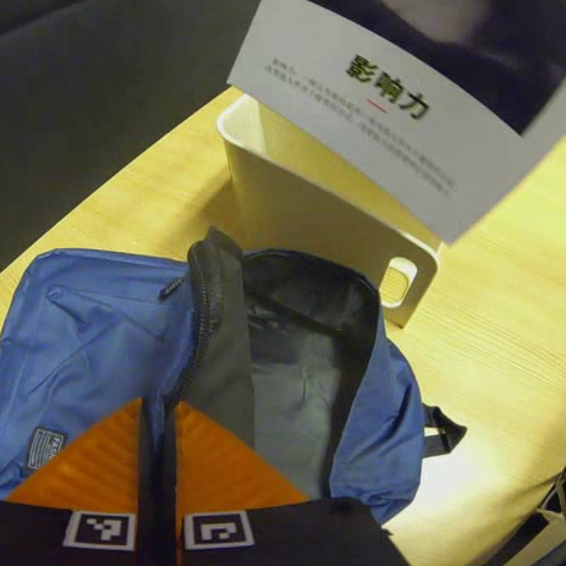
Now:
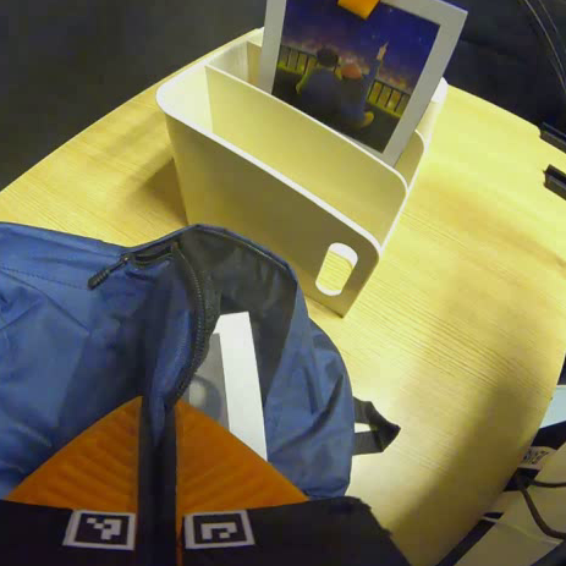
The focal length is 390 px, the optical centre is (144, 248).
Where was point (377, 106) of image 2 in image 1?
moved
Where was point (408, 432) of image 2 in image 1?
[473, 432]
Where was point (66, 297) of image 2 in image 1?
[142, 313]
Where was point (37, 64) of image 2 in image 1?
[88, 95]
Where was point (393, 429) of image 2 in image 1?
[459, 431]
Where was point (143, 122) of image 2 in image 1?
[193, 150]
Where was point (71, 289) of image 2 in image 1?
[146, 304]
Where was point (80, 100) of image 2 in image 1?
[130, 130]
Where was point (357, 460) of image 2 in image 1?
[427, 462]
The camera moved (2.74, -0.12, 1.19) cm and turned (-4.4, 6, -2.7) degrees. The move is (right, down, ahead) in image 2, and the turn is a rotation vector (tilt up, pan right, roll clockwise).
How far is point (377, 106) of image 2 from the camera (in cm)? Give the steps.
Match in image 1: it moved, so can't triangulate
Depth by eye: about 28.3 cm
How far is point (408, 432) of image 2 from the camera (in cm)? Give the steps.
Match in image 1: (473, 432)
Lens distortion: too large to triangulate
Depth by eye: about 27.1 cm
